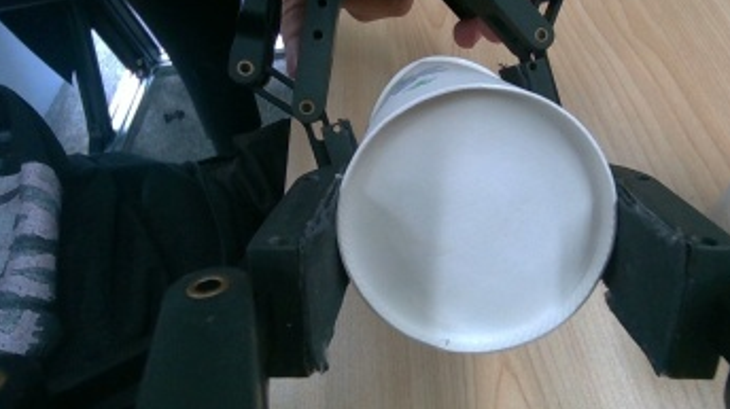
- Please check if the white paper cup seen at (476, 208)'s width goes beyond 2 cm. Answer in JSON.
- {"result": true}
